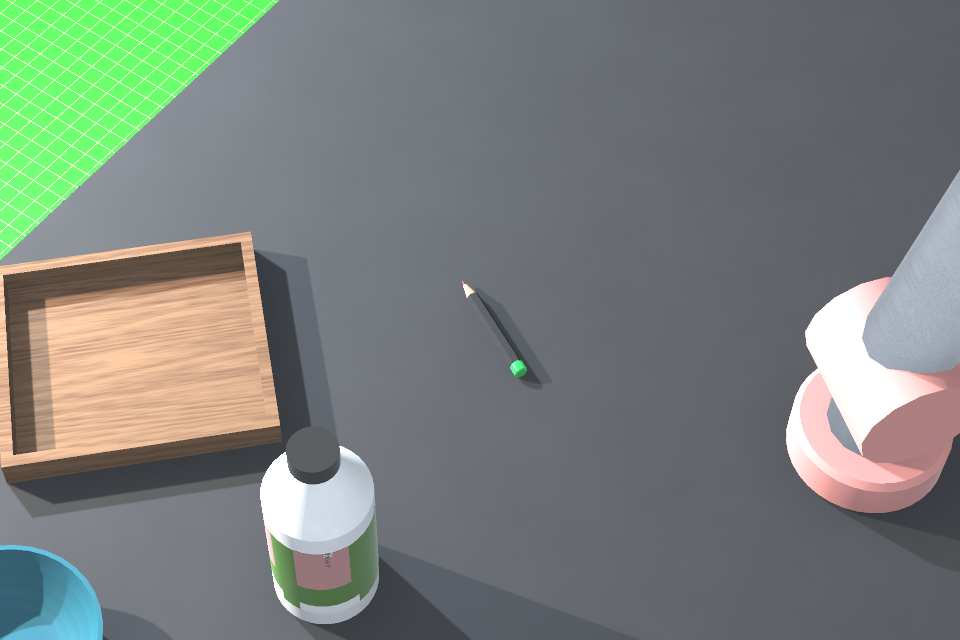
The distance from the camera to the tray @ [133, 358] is 1247 mm.
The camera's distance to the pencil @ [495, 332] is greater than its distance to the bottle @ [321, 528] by 206 mm.
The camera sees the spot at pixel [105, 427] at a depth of 1216 mm.
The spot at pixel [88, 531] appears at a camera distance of 1176 mm.
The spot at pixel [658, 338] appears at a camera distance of 1268 mm.
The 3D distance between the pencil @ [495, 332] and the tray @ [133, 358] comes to 243 mm.
